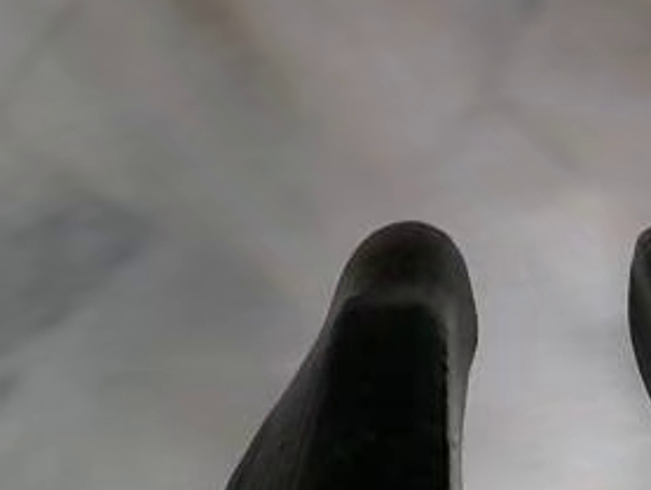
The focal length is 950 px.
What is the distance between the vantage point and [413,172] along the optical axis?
642mm

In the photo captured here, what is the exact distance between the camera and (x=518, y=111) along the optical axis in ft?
2.103

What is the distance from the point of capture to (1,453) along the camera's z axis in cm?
66.9

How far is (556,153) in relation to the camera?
634 mm

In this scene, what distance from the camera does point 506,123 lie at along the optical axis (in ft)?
2.097

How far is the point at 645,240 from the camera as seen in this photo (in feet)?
0.318

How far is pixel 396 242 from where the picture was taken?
88 mm
